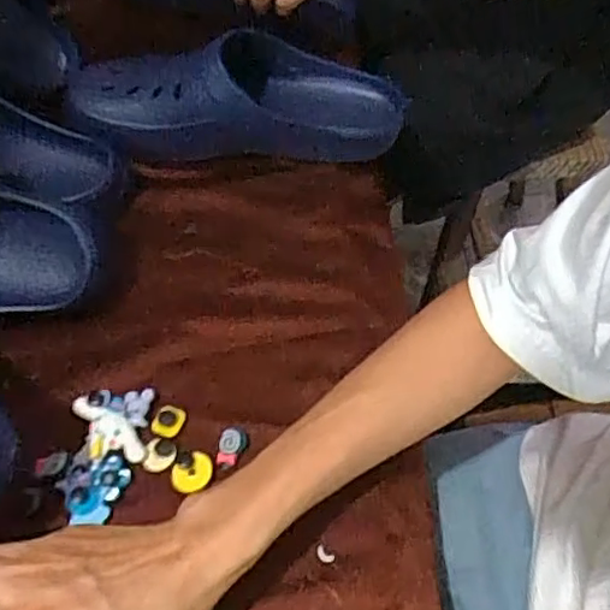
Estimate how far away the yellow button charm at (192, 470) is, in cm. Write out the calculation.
Edges: (191, 451), (190, 494)
Physical size ≈ 2.7 cm
Apparent size = sqrt((191 - 190)^2 + (494 - 451)^2) = 43 px
Focal length ≈ 690 px
Depth = focal length * physical size / apparent size = 690 * 2.7 / 43 = 43.3 cm
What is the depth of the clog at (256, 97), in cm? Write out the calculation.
Edges: (65, 97), (406, 101)
Physical size ≈ 30.2 cm
Apparent size = sqrt((406 - 65)^2 + (101 - 97)^2) = 341 px
Depth = focal length * physical size / apparent size = 690 * 30.2 / 341 = 61.1 cm
